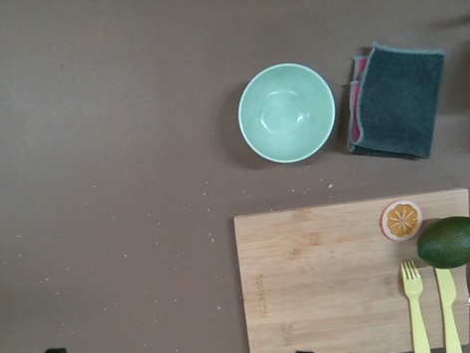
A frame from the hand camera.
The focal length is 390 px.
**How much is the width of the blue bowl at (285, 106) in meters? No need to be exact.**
The blue bowl at (285, 106) is roughly 0.12 m across.

